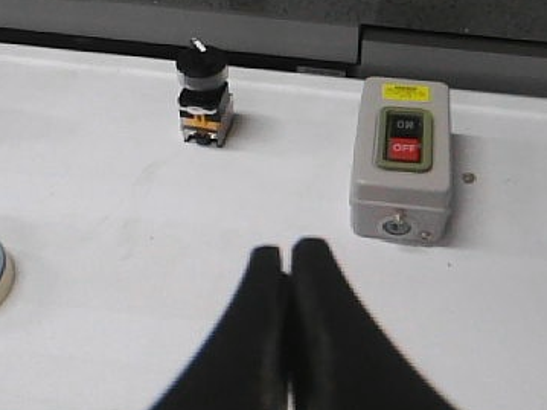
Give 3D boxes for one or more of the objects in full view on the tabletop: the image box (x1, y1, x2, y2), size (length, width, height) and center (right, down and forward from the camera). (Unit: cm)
- gray switch box: [349, 78, 453, 245]; [9.0, 5.5, 5.1]; [7.9, -2.6, 45.9] cm

